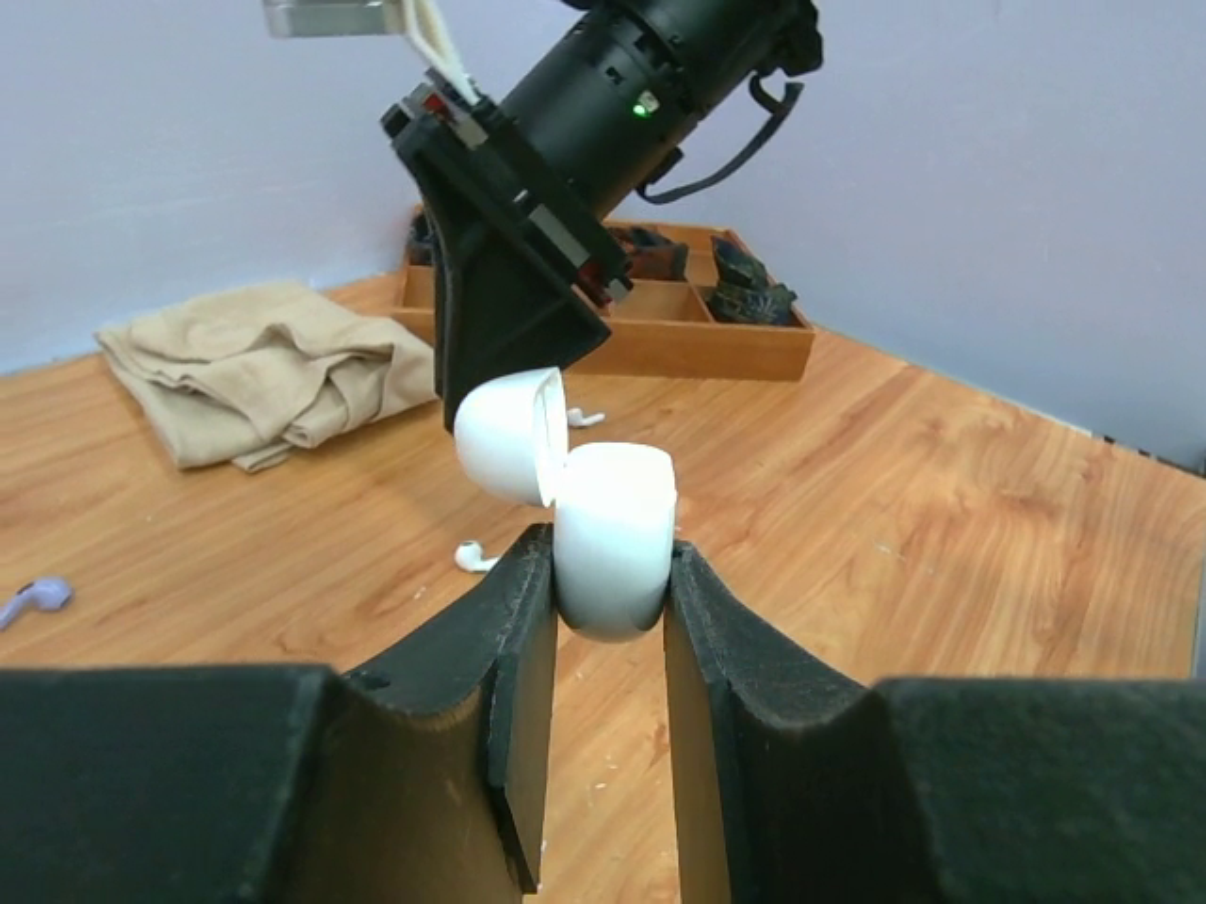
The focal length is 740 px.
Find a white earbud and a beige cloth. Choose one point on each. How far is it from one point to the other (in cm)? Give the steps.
White earbud: pixel (466, 556), depth ≈ 40.6 cm
Beige cloth: pixel (245, 375), depth ≈ 47.3 cm
Gap in the image plane ≈ 19.0 cm
Depth gap = 47.3 − 40.6 = 6.7 cm
Distance = √(gap in the image plane² + depth gap²) = √(19.0² + 6.7²) = 20.1 cm
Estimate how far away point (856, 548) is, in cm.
47.1
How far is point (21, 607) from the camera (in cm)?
34.6
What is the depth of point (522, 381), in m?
0.13
